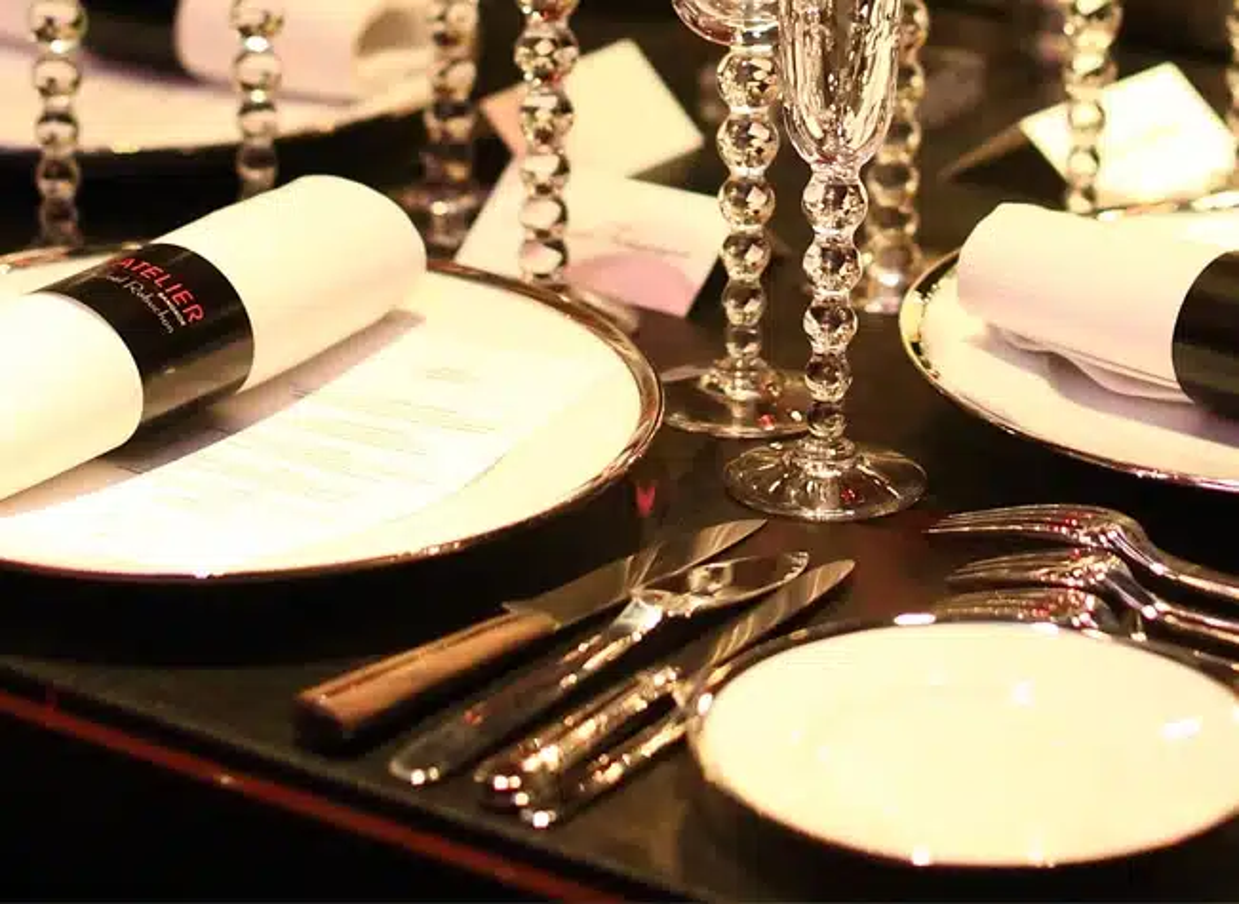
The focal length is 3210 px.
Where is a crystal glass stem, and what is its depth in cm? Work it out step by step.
Position in the image: (745, 214)
Edges: (741, 400), (748, 50)
Apparent size = √((748 - 741)² + (400 - 50)²) = 350 px
Actual size ≈ 12.5 cm
Depth = focal length · actual size / apparent size = 3210 · 12.5 / 350 = 114.6 cm
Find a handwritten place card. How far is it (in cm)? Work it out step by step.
Position in the image: (611, 238)
Edges: (474, 223), (716, 250)
Apparent size = √((716 - 474)² + (250 - 223)²) = 244 px
Actual size ≈ 9.9 cm
Depth = focal length · actual size / apparent size = 3210 · 9.9 / 244 = 130.2 cm
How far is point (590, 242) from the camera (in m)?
1.313
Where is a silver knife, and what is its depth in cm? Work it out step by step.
Position in the image: (495, 638)
Edges: (297, 726), (762, 520)
Apparent size = √((762 - 297)² + (726 - 520)²) = 509 px
Actual size ≈ 14.7 cm
Depth = focal length · actual size / apparent size = 3210 · 14.7 / 509 = 92.7 cm
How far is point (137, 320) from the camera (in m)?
1.053
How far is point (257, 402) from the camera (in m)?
1.115
